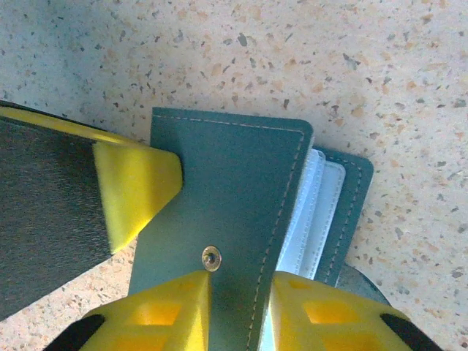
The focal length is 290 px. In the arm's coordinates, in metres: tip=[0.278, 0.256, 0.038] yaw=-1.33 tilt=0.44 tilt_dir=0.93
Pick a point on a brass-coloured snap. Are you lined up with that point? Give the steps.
Brass-coloured snap: at (211, 257)
Spot straight below the gripper: (242, 279)
Gap right in the image ≈ -0.013 m
Gap up in the image ≈ 0.005 m
Image right, in the arm's axes = (cos(yaw), sin(yaw)) = (cos(-1.33), sin(-1.33)) = (0.238, -0.971)
Image up, in the arm's axes = (-sin(yaw), cos(yaw)) = (0.971, 0.238)
Move = gap right · image right + gap up · image up = -0.013 · (0.238, -0.971) + 0.005 · (0.971, 0.238) = (0.002, 0.014) m
New position = tip + move = (0.278, 0.256) + (0.002, 0.014) = (0.280, 0.270) m
Length of the move = √(0.002² + 0.014²) = 0.014 m
Lined up (within 0.02 m)? 0.014 < 0.02, so yes
